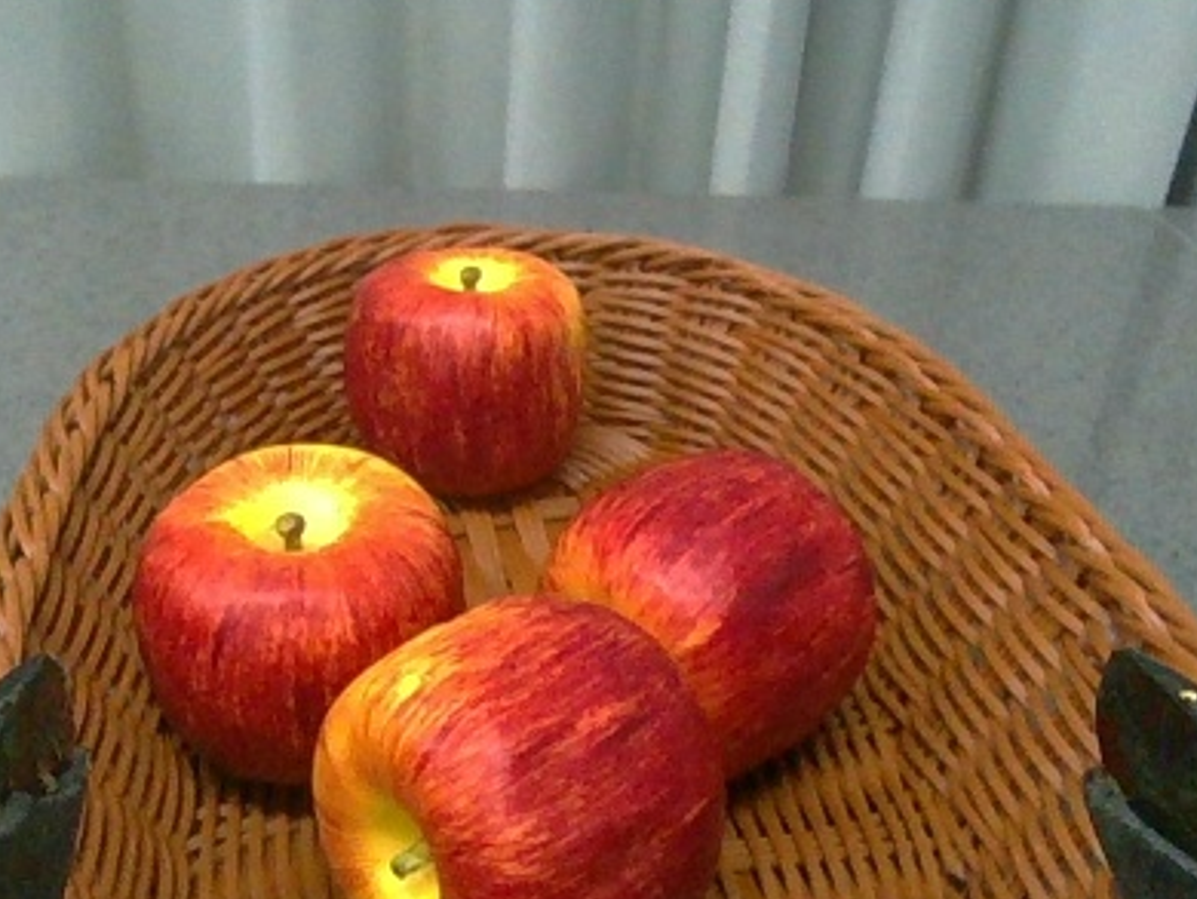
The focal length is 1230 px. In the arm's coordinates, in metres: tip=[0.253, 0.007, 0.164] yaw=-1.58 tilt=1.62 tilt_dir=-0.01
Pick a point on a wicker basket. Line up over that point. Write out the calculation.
Wicker basket: at (946, 891)
Spot straight below the gripper: below the image
Offset right in the image ~ 0.095 m
Offset up in the image ~ 0.096 m
Image right, in the arm's axes = (cos(yaw), sin(yaw)) = (cos(-1.58), sin(-1.58)) = (-0.009, -1.000)
Image up, in the arm's axes = (-sin(yaw), cos(yaw)) = (1.000, -0.009)
Move = offset right * image right + offset up * image up = 0.095 * (-0.009, -1.000) + 0.096 * (1.000, -0.009) = (0.095, -0.096) m
Goal = tip + move = (0.253, 0.007) + (0.095, -0.096) = (0.348, -0.089) m
Distance to move = sqrt(0.095**2 + (-0.096)**2) = 0.135 m
Lined up before moving (within 0.02 m)? 0.135 >= 0.02, so no
